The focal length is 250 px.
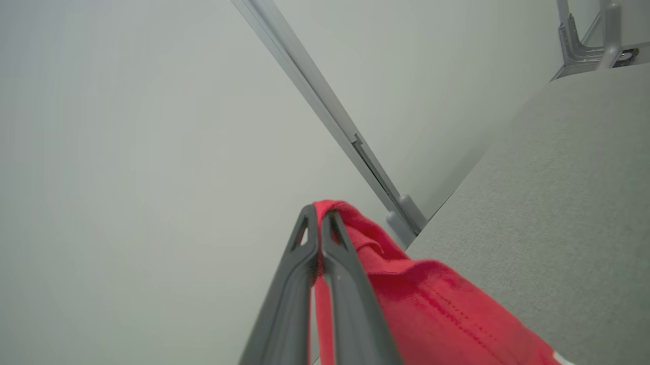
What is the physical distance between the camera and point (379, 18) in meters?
0.61

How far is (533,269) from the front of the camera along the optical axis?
1.048ft

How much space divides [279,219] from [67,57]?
47.9 centimetres

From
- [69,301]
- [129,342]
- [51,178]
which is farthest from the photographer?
[129,342]

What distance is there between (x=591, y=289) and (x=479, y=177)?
0.28 metres

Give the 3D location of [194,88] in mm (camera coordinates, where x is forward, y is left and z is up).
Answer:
(472, 251, 202)

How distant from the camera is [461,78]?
0.77 m

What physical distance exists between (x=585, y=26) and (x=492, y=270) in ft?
4.23

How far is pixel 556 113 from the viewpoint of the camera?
0.48 meters

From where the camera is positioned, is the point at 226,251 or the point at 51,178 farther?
the point at 226,251

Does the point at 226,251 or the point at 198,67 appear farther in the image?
the point at 226,251

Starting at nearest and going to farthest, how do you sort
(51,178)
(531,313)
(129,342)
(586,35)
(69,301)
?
(531,313) < (51,178) < (69,301) < (129,342) < (586,35)

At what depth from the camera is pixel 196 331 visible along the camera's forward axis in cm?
57.3

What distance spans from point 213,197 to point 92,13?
368 mm

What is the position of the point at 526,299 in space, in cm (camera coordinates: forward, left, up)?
(30.3, -25.1, -13.3)

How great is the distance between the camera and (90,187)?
428 mm

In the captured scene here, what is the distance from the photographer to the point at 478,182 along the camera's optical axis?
0.49 meters

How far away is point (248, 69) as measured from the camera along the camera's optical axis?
50.7 cm

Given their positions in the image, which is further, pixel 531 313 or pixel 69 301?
pixel 69 301

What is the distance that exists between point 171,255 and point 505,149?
0.73 metres

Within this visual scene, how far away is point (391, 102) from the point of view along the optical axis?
0.69 meters

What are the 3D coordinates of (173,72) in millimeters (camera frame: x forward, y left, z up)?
(450, 279, 225)

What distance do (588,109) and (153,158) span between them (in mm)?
818
